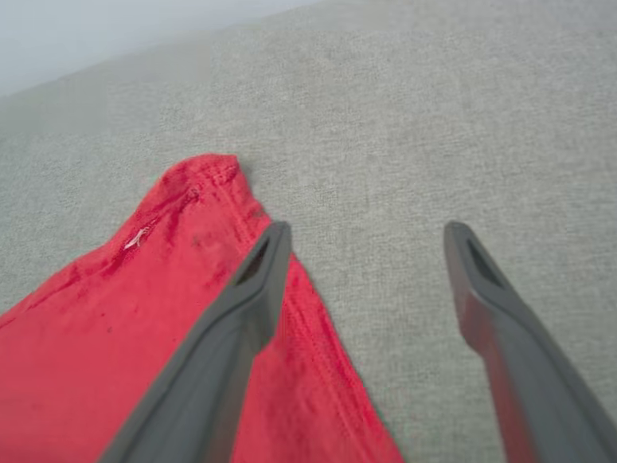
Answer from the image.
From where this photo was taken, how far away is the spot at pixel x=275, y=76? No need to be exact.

Around 31 centimetres

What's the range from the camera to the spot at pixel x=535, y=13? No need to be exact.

Around 25 centimetres

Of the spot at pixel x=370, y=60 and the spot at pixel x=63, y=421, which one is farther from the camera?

The spot at pixel x=370, y=60

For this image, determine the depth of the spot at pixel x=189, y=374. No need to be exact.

Around 7 centimetres

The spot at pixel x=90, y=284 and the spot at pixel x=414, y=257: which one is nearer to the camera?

The spot at pixel x=414, y=257

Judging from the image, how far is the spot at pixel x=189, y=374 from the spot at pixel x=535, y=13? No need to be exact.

Around 31 centimetres

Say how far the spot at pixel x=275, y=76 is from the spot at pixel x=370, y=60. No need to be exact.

Around 8 centimetres

